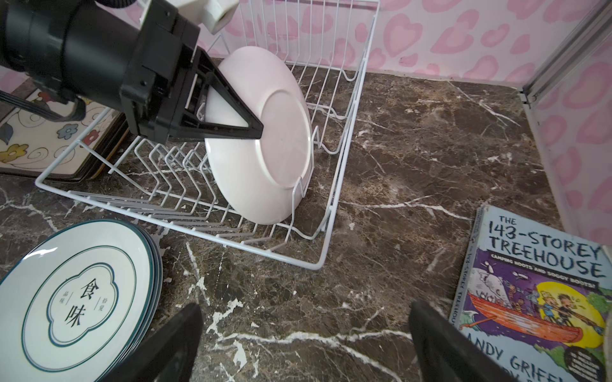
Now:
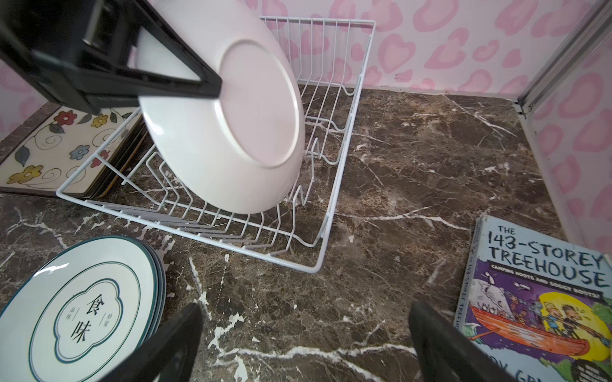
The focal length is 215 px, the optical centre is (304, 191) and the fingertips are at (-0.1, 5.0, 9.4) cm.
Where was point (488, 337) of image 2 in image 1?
[485, 324]
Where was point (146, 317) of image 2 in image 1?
[142, 303]
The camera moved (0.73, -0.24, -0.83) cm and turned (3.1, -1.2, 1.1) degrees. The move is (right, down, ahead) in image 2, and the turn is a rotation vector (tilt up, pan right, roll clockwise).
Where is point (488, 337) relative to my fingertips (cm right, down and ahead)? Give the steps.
Match in image 1: (485, 324)
Lens distortion: small
Corrected for the turn = (485, 324) rotated by (-3.1, 1.2, -1.1) degrees = (502, 340)
Disparity in x = 502 - 488 = 14 px
Pixels from centre = 502 - 304 = 198 px
Depth = (focal length * move right - pixels from centre * move ahead) / disparity = (215 * 0.73 - 198 * (-0.83)) / 14 = (156.95 - (-164.34)) / 14 = 321.29 / 14 = 22.9 cm
Right of the camera ~ 19.8 cm
Down from the camera ~ 14.7 cm
From the fingertips = (right, down, depth) - fingertips = (19.8, 14.7, 22.9) - (-0.1, 5.0, 9.4) = (19.9, 9.7, 13.5) cm
Would the fingertips close on that exact spot? no
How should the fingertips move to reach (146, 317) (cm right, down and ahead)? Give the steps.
Match in image 1: (142, 303)
Lens distortion: small
Corrected for the turn = (142, 303) rotated by (-3.1, 1.2, -1.1) degrees = (146, 319)
Disparity in y = 319 - 317 = 2 px, too small to triangulate
Depth by eye ~ 26.0 cm
Right of the camera ~ -19.2 cm
Down from the camera ~ 14.4 cm
From the fingertips = (right, down, depth) - fingertips = (-19.2, 14.4, 26.0) - (-0.1, 5.0, 9.4) = (-19.1, 9.4, 16.6) cm
Would the fingertips close on that exact spot? no
